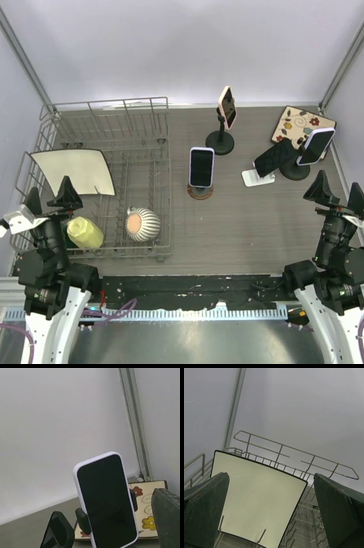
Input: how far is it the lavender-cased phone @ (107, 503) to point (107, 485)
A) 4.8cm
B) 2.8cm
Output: B
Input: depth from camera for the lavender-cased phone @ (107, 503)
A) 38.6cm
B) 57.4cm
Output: A
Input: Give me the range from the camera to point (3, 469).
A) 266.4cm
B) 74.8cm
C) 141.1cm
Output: B
